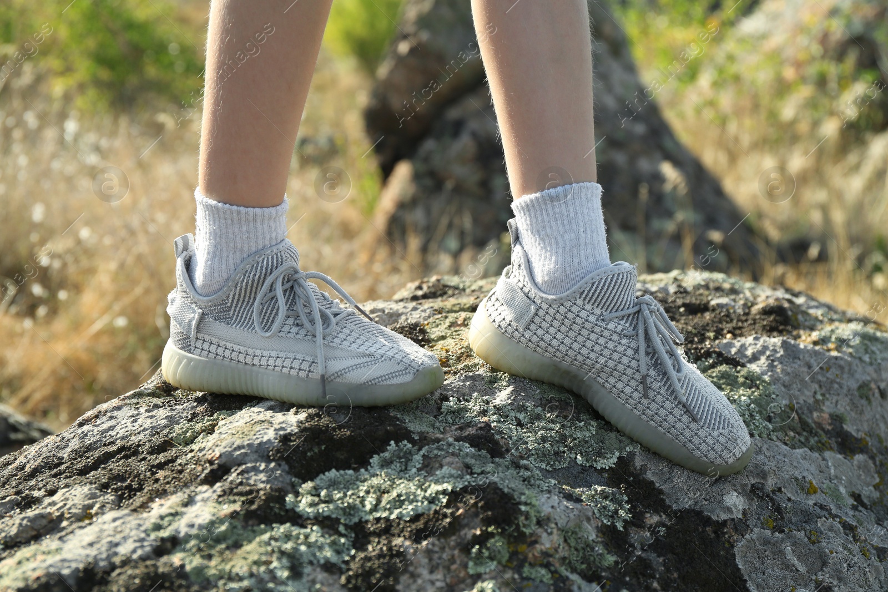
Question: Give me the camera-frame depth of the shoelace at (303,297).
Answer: 0.835 metres

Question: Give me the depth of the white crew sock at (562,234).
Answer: 0.818 metres

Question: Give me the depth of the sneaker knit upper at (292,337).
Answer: 0.821 metres

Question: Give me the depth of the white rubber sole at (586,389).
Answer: 0.849 metres

